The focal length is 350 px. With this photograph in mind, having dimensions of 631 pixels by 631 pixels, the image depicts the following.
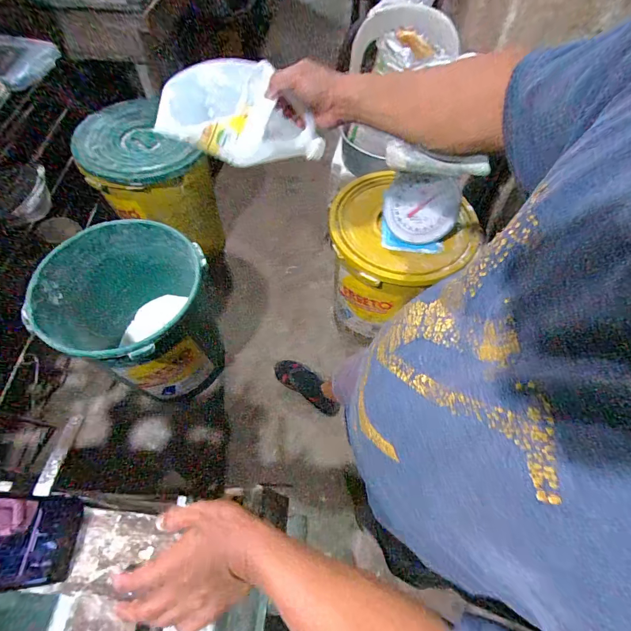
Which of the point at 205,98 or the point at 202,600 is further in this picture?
the point at 205,98

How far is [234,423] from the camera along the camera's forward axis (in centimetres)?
131.0

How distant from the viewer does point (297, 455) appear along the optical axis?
1266mm

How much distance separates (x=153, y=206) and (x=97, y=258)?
348 millimetres

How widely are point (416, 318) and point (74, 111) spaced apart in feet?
4.506

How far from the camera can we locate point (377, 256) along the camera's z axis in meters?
1.004

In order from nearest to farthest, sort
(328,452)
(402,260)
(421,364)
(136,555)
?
1. (421,364)
2. (136,555)
3. (402,260)
4. (328,452)

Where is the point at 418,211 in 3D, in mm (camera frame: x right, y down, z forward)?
(287, -288, 961)

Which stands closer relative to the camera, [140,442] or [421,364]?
[421,364]

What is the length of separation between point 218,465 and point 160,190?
39.84 inches

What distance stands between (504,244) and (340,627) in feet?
1.033

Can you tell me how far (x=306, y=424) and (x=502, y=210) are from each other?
0.973 m

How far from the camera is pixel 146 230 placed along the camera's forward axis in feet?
3.449

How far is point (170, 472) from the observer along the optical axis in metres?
1.204

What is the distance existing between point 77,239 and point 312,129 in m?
0.795

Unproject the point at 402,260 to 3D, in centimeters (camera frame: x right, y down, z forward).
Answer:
(25.3, -16.0, 100.2)

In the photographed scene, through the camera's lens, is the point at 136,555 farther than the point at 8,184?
No

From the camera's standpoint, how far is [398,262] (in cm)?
100.0

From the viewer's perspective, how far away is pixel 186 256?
45.82 inches

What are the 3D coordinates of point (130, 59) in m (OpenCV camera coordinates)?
(-0.605, -0.838, 1.130)

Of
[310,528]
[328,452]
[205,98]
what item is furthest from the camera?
[328,452]

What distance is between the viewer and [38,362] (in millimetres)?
1221

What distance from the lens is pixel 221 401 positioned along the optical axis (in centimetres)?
133.2
